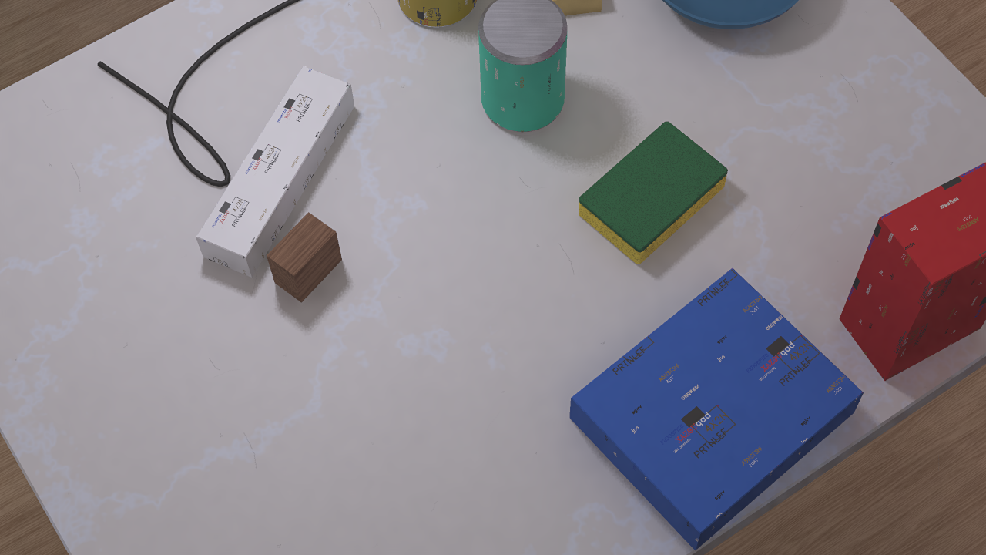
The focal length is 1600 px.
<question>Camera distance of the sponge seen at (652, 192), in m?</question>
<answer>roughly 1.34m</answer>
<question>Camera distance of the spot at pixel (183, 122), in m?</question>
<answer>roughly 1.41m</answer>
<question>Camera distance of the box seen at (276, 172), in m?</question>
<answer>roughly 1.35m</answer>
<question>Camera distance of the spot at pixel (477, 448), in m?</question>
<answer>roughly 1.27m</answer>
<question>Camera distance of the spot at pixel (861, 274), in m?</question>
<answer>roughly 1.24m</answer>
